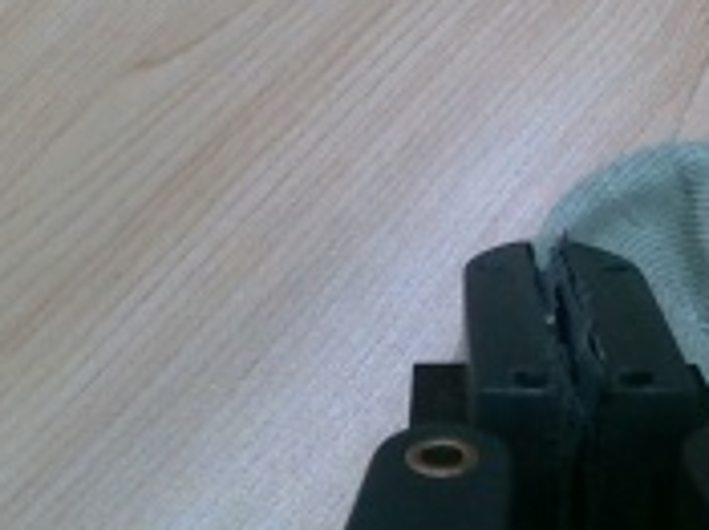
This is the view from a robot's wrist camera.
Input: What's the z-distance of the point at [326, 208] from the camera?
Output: Somewhere near 176 mm.
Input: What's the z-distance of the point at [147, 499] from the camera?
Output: Somewhere near 158 mm.
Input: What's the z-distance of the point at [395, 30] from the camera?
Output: Somewhere near 189 mm.
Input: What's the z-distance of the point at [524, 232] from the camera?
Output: Somewhere near 171 mm.
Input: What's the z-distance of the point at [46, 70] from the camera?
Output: Somewhere near 191 mm.
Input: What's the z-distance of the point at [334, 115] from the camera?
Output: Somewhere near 183 mm.
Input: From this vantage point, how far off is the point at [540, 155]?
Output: It's about 177 mm away.
